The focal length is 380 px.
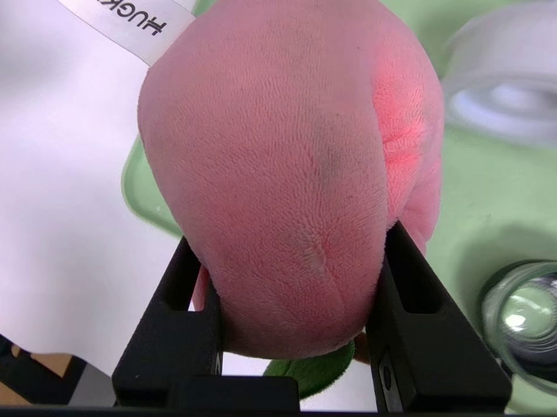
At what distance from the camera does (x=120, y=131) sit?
0.328 meters

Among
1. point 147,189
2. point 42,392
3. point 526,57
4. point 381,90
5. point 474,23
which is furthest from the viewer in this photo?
point 42,392

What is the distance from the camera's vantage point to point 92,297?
328 mm

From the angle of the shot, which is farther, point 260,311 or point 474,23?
point 474,23

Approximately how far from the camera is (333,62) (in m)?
0.076

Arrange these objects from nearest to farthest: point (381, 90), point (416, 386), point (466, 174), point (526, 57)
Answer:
point (416, 386)
point (381, 90)
point (526, 57)
point (466, 174)

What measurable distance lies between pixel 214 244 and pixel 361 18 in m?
0.060

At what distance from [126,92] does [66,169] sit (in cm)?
9.1

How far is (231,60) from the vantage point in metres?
0.074

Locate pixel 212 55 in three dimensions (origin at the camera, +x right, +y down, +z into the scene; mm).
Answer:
(-13, -31, 76)

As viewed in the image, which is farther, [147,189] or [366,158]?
[147,189]

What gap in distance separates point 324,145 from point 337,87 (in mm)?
12

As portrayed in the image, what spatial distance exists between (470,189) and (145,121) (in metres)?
0.255

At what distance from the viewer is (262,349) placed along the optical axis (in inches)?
3.44

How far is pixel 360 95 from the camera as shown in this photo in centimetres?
7.6

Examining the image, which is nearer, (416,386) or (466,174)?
(416,386)

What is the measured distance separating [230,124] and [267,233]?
0.073 ft

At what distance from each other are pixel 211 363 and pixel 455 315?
0.048m

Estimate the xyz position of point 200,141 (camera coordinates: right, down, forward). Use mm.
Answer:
(-15, -13, 73)

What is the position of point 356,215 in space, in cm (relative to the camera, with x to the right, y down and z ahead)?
(1.5, 0.1, 7.5)

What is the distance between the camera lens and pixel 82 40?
0.338 metres

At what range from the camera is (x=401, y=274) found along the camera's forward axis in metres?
0.092

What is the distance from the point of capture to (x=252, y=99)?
71 mm
